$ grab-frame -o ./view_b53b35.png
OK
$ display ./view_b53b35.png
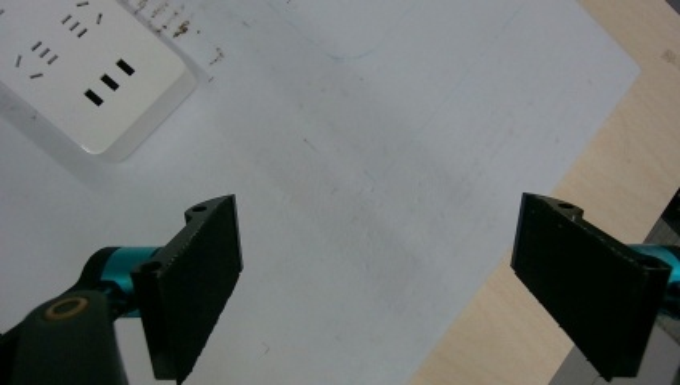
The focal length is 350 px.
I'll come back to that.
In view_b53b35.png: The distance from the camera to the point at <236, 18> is 0.269 m.
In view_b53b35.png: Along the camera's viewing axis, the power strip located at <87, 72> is 0.224 m out.
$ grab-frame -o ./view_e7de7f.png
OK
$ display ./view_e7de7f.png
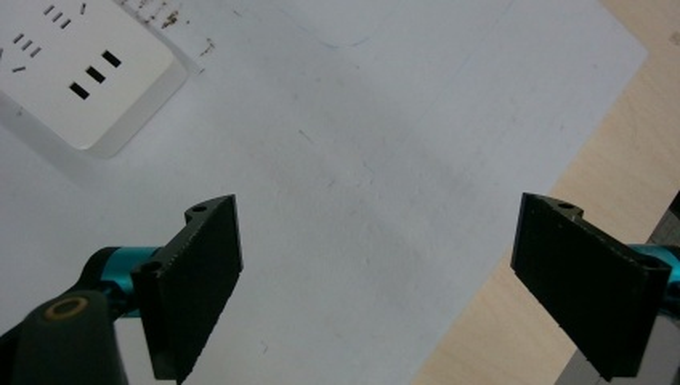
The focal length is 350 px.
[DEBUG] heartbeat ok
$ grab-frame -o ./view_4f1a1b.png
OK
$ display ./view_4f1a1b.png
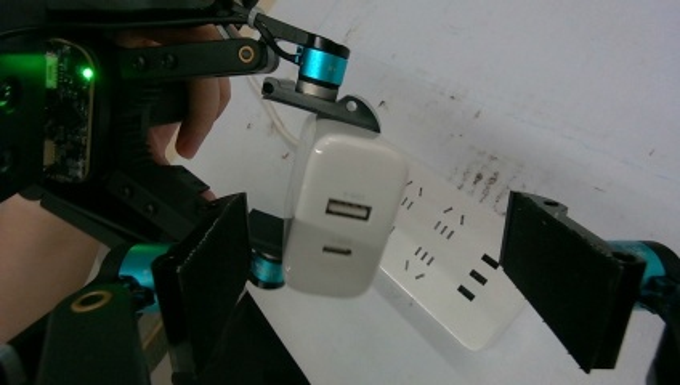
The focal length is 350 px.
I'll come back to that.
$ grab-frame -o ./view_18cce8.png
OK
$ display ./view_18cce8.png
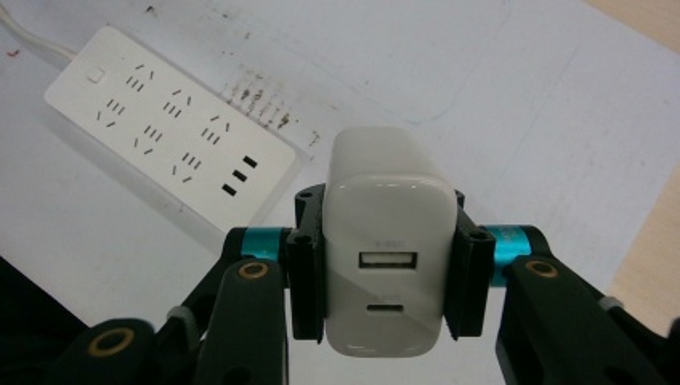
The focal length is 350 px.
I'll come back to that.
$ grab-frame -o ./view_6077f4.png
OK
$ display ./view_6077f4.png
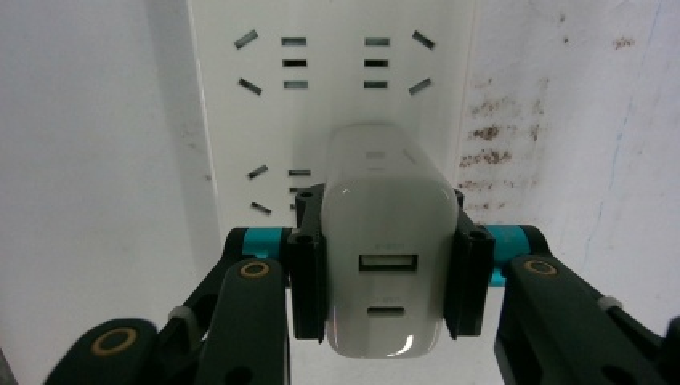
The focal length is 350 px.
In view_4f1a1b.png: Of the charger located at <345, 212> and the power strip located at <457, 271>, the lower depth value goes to the charger.
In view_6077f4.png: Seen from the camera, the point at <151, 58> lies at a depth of 0.132 m.
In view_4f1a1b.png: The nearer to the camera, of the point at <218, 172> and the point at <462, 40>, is the point at <462, 40>.
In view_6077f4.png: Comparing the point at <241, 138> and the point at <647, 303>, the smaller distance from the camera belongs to the point at <241, 138>.
